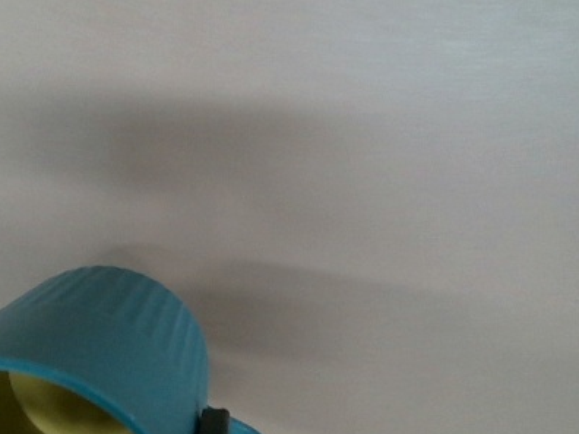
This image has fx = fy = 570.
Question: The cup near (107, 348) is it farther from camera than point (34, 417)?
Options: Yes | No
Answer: No

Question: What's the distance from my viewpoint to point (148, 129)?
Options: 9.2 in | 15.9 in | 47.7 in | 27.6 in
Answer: 9.2 in

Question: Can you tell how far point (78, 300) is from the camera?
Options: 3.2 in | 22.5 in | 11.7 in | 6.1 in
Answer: 6.1 in

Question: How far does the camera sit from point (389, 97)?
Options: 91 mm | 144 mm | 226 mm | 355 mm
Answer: 226 mm

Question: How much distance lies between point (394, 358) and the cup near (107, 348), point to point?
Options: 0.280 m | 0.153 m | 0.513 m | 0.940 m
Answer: 0.153 m

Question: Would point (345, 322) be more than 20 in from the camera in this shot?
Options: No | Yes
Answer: No

